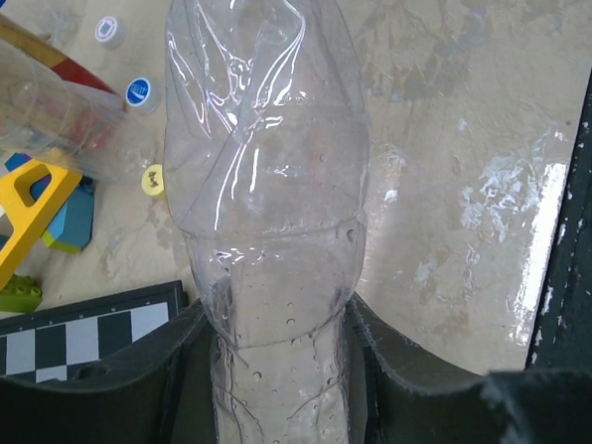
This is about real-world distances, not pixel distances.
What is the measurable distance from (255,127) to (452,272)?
21.6cm

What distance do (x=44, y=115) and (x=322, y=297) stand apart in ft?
0.838

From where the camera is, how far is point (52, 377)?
332mm

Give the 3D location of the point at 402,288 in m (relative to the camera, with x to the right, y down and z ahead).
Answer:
(0.074, 0.046, 0.267)

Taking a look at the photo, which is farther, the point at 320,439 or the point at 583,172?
the point at 583,172

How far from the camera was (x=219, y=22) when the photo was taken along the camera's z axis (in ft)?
0.283

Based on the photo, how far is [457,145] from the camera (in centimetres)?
27.2

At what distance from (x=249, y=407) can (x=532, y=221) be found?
0.229 m

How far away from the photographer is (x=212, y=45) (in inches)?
3.40

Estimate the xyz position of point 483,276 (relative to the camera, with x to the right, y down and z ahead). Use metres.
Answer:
(0.124, 0.036, 0.251)

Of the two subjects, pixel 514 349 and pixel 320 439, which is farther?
pixel 514 349

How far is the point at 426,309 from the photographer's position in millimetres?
259

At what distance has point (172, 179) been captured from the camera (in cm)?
9.1

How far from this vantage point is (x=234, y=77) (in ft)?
0.279

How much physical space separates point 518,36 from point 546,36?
0.017 meters

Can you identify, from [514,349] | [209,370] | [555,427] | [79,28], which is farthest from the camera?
[79,28]

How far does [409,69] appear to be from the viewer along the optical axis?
295 millimetres

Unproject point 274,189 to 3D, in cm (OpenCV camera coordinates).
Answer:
(-0.5, -0.7, 8.3)

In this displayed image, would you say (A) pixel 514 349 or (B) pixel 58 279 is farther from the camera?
(B) pixel 58 279

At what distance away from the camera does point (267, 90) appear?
3.31 inches

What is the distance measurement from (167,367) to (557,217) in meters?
0.256

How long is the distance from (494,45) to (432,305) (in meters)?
0.192

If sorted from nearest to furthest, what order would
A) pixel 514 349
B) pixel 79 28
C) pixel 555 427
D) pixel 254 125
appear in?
1. pixel 555 427
2. pixel 254 125
3. pixel 514 349
4. pixel 79 28
